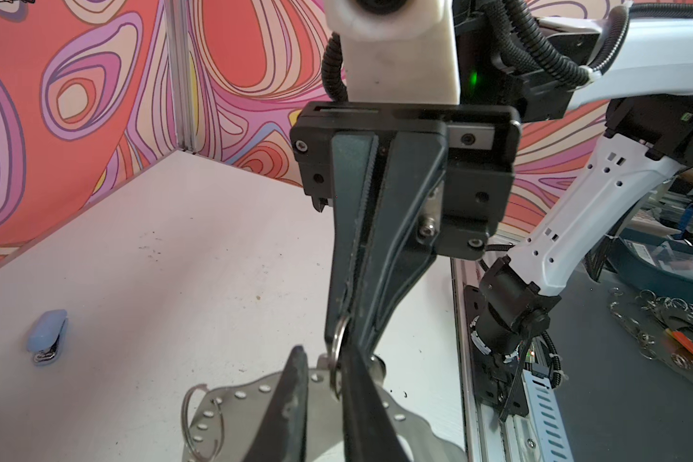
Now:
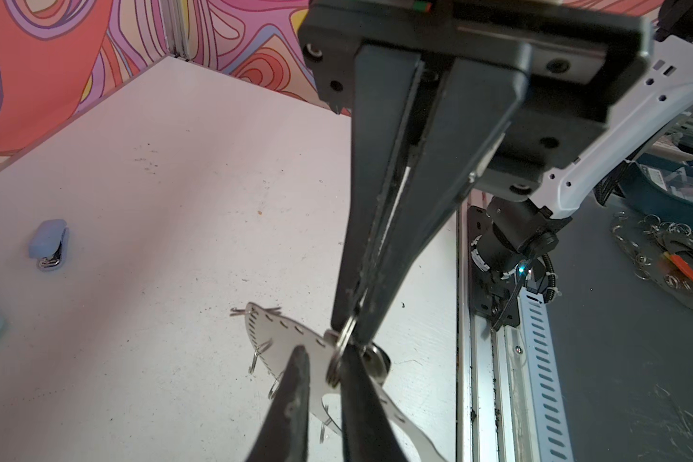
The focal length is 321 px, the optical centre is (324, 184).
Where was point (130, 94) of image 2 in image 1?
[139, 186]
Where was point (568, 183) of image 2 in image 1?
[551, 259]
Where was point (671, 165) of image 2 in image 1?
[655, 239]
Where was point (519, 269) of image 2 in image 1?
[520, 351]
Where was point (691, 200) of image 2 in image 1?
[680, 273]
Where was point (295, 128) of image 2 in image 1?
[293, 213]
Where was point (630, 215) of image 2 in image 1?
[625, 291]
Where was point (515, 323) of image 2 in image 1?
[524, 412]
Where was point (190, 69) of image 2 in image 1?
[196, 161]
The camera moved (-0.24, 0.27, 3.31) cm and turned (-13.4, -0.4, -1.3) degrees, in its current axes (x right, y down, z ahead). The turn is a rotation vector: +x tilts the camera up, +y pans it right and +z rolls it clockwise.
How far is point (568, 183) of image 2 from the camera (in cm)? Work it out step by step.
Same point in image 1: (551, 259)
Lens distortion: small
Without the rotation = (551, 259) rotated by (13.4, 0.4, 1.3) degrees = (547, 188)
Disparity in x = 547 − 568 = -21 px
Pixels from centre = 547 − 324 = 223 px
Depth = (focal length × move right − pixels from centre × move ahead) / disparity = (321 × (-0.24) − 223 × 3.31) / (-21) = (-77.04 − 738.13) / (-21) = -815.17 / (-21) = 38.8 cm
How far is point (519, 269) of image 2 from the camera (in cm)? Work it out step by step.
Same point in image 1: (520, 351)
Lens distortion: small, but non-square pixels can throw off triangulation
Depth by eye ≈ 48.0 cm
